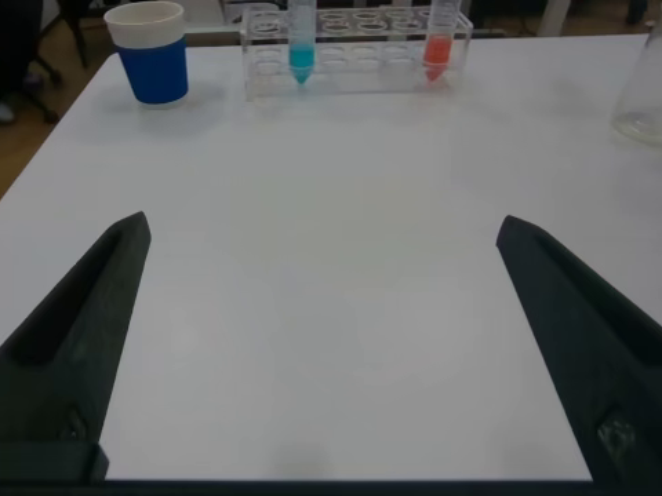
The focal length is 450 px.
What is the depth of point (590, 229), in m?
0.329
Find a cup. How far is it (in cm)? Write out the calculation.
Position in the image: (145, 25)
Endpoints: (120, 55), (184, 51)
Size in pixels = sqrt((184 - 120)^2 + (55 - 51)^2) = 64 px
Physical size ≈ 6.3 cm
Depth = focal length * physical size / size in pixels = 450 * 6.3 / 64 = 44.3 cm
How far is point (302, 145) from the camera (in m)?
0.423
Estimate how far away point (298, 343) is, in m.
0.264
